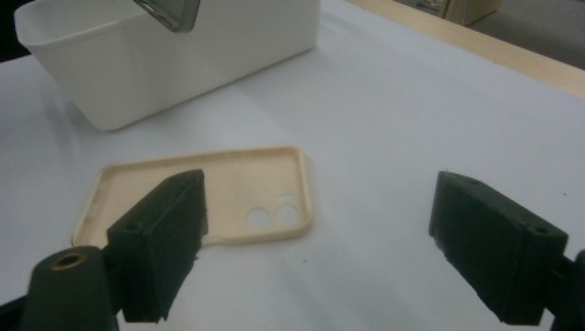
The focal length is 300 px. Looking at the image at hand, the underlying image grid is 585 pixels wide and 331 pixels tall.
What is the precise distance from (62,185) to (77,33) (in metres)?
0.122

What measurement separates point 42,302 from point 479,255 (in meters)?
0.093

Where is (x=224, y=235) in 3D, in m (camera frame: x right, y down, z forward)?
(-0.047, 0.048, 0.208)

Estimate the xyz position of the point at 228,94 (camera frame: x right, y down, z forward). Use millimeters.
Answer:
(-67, -74, 314)

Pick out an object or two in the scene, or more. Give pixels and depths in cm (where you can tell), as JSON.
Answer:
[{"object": "bin", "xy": [171, 62], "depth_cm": 27.2}, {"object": "beige phone case", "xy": [207, 192]}]

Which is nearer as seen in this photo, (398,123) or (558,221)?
(558,221)

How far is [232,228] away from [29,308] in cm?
16.4

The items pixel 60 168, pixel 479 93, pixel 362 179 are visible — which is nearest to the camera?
pixel 362 179

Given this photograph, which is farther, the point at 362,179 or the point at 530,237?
the point at 362,179

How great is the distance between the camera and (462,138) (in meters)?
0.254

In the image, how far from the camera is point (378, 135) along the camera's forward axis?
26.4cm

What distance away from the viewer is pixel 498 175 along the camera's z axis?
8.95 inches

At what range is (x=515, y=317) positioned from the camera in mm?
68

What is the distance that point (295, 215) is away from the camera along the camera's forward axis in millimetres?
217

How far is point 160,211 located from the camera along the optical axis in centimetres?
7.3

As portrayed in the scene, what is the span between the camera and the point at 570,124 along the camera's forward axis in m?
0.255

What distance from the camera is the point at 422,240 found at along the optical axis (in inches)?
7.83

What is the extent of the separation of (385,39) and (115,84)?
0.989 feet
